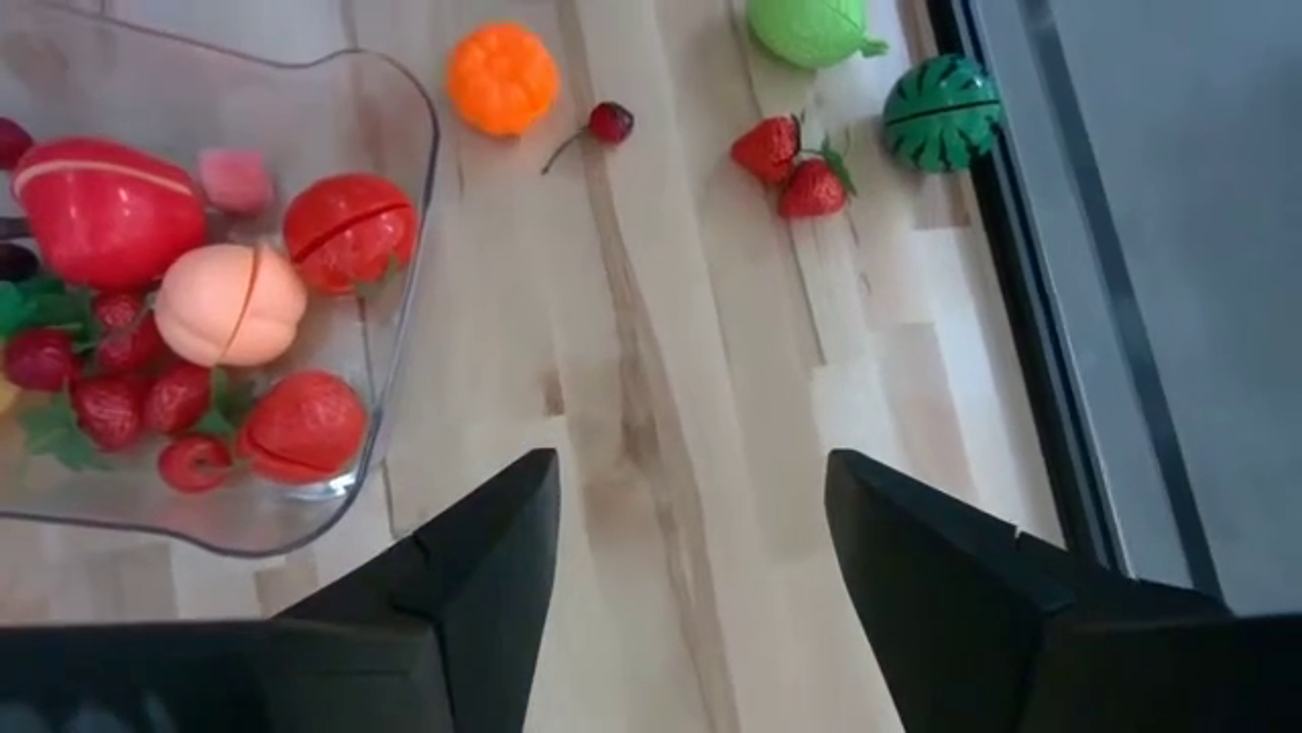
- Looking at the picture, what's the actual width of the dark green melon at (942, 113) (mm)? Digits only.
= 60
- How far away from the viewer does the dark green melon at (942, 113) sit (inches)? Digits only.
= 13.7
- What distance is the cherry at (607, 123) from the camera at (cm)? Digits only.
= 33.9
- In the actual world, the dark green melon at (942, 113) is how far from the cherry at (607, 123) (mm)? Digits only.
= 177
